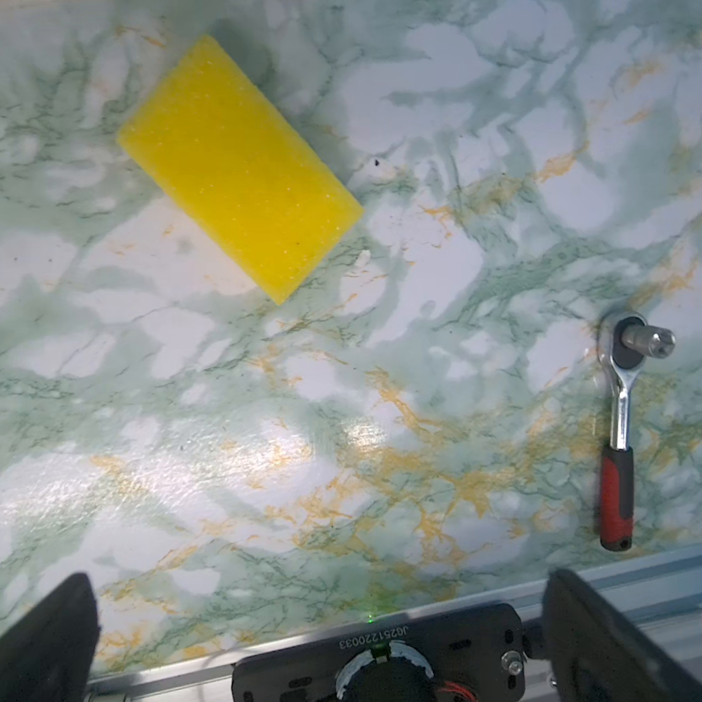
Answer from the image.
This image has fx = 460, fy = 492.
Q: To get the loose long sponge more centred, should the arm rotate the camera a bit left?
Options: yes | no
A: yes
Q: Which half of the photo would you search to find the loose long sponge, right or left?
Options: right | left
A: left
